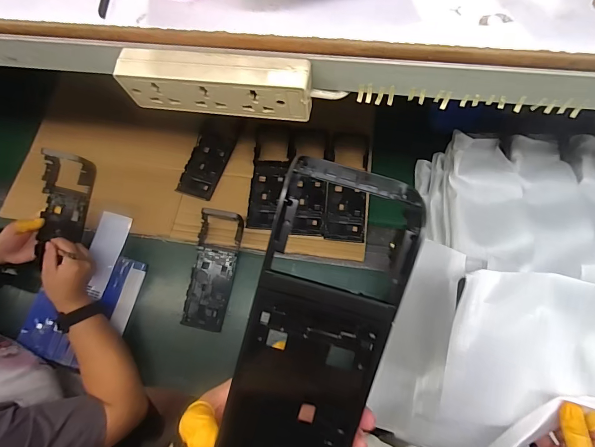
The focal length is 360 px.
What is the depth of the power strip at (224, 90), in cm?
32.8
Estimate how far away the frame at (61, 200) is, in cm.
65.0
